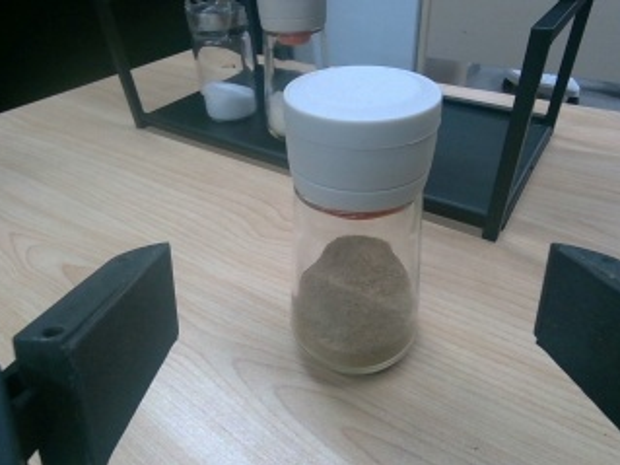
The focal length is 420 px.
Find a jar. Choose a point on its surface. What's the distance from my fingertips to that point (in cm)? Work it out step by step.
Where the fingertips would meet: at (351, 258), depth: about 11.2 cm
Jar: at (362, 111), depth: about 16.3 cm
Forward = object depth - fingertip depth = 16.3 - 11.2 = 5.1 cm
Right of the fingertips: about 0.8 cm
Down from the fingertips: about -5.4 cm
Straight-line distance = sqrt(forward^2 + right^2 + down^2) = sqrt(5.1^2 + 0.8^2 + (-5.4)^2) = 7.5 cm
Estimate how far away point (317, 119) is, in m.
0.163
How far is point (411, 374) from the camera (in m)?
0.244
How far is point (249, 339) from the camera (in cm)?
26.4
